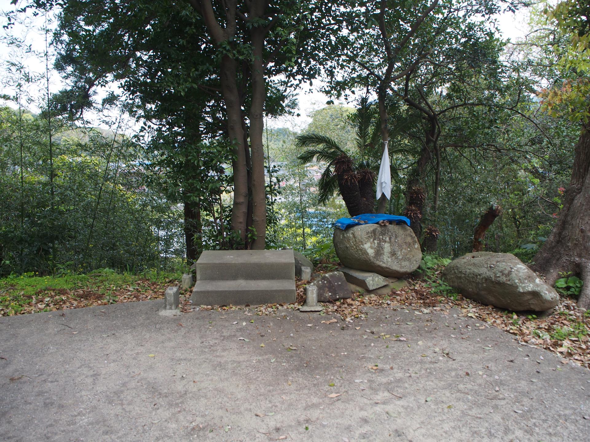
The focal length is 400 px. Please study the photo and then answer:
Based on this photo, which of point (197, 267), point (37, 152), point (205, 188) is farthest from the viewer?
point (37, 152)

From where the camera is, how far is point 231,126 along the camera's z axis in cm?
653

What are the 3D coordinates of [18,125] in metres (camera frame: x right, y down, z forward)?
(-5.35, -1.86, 7.67)

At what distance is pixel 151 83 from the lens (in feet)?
21.0

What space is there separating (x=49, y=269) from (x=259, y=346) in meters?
6.66

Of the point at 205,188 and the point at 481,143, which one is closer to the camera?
the point at 205,188

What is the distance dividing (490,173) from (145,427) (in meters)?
9.37

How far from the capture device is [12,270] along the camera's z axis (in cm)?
833

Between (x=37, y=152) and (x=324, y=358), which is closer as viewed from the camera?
(x=324, y=358)

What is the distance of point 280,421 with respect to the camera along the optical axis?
266 centimetres

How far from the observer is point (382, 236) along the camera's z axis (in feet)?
18.4

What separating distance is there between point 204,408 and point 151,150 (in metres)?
4.76

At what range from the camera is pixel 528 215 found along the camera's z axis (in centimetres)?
908

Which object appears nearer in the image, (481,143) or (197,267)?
(197,267)

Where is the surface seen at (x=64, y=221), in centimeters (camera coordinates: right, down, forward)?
(-467, 1, 804)

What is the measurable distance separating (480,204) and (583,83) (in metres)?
4.56

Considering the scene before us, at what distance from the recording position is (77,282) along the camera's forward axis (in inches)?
240

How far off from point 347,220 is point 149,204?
4.25 m

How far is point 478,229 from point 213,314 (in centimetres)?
475

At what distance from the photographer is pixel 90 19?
614 cm

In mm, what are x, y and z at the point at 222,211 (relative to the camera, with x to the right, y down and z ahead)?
(-1259, -169, 6926)

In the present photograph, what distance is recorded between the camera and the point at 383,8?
6.59 m

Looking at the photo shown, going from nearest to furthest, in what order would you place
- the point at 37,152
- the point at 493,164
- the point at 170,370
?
the point at 170,370, the point at 37,152, the point at 493,164
